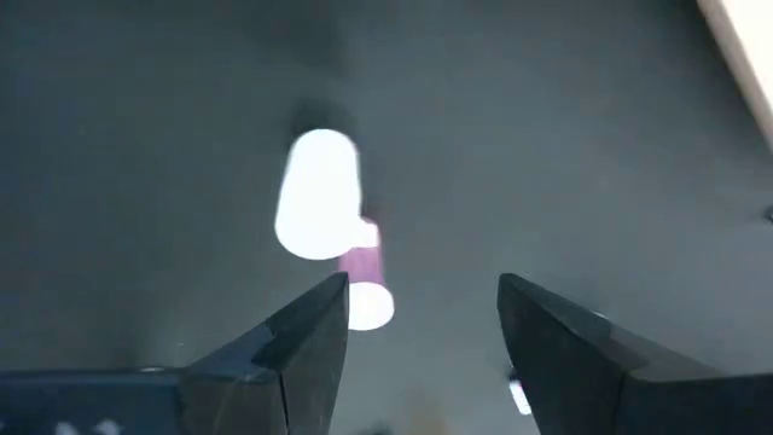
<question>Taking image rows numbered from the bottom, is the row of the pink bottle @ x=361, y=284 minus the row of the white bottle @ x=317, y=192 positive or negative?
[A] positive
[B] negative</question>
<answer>[B]</answer>
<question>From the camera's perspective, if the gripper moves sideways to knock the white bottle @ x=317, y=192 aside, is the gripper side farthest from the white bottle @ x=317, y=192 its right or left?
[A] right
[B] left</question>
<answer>[A]</answer>
